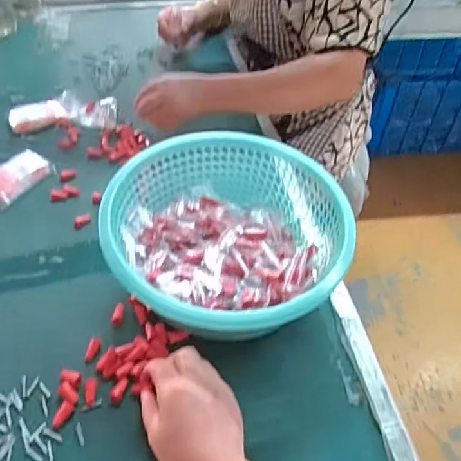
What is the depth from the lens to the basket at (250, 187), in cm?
58.8
